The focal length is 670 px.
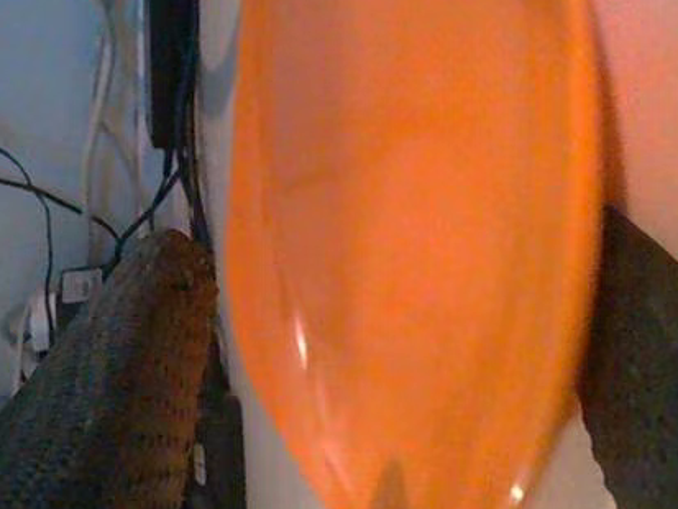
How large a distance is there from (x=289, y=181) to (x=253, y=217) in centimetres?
4.0

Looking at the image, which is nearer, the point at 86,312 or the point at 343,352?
the point at 86,312

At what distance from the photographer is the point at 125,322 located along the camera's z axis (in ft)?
0.247

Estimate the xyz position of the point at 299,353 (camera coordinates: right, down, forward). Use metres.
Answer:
(-0.015, 0.037, 0.246)

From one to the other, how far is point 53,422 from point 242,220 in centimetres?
23.0

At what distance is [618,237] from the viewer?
0.087 meters

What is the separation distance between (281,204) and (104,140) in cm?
33.1

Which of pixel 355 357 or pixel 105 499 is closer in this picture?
pixel 105 499

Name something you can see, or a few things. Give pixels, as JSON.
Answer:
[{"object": "orange plate", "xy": [416, 196]}]

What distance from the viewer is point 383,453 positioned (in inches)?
7.34

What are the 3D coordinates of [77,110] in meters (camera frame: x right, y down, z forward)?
(-0.205, -0.112, 0.511)

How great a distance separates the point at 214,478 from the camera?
0.403 m

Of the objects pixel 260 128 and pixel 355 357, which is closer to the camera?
pixel 355 357

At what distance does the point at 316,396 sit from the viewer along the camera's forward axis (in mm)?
233

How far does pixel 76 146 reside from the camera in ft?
1.744

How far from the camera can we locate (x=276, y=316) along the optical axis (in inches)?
10.38

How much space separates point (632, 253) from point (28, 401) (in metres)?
0.072

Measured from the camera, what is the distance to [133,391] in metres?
0.072
